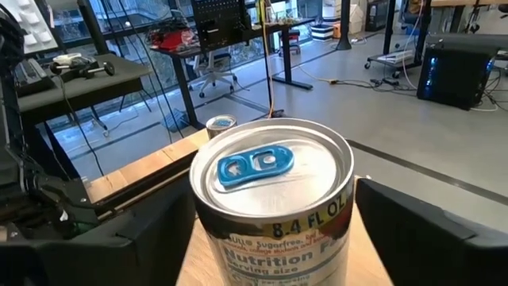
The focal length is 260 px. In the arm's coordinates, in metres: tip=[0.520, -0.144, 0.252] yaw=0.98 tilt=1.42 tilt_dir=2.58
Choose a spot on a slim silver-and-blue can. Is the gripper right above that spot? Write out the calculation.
Slim silver-and-blue can: at (272, 202)
Where the gripper would land: (283, 186)
Gap right in the image ~ -0.004 m
Gap up in the image ~ -0.036 m
Image right, in the arm's axes = (cos(yaw), sin(yaw)) = (cos(0.98), sin(0.98)) = (0.557, 0.830)
Image up, in the arm's axes = (-sin(yaw), cos(yaw)) = (-0.830, 0.557)
Move = gap right * image right + gap up * image up = -0.004 * (0.557, 0.830) + (-0.036) * (-0.830, 0.557) = (0.028, -0.023) m
New position = tip + move = (0.520, -0.144) + (0.028, -0.023) = (0.548, -0.167) m
Length of the move = sqrt(0.028**2 + (-0.023)**2) = 0.036 m
Lined up (within 0.02 m)? 0.036 >= 0.02, so no
